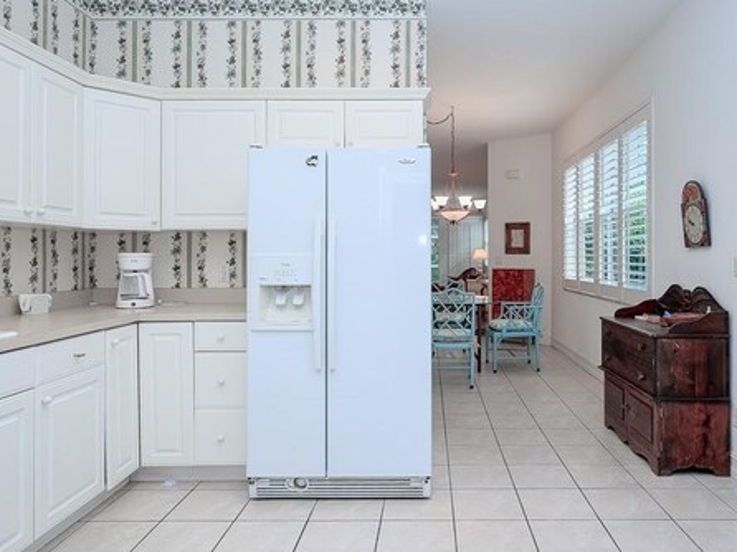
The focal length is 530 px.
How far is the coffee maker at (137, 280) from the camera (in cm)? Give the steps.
Opposite edges: (135, 252), (135, 308)
Real size: about 32.3 cm
Apparent size = 308 - 252 = 56 px
Distance from the camera = focal length * real size / apparent size = 530 * 32.3 / 56 = 305.7 cm
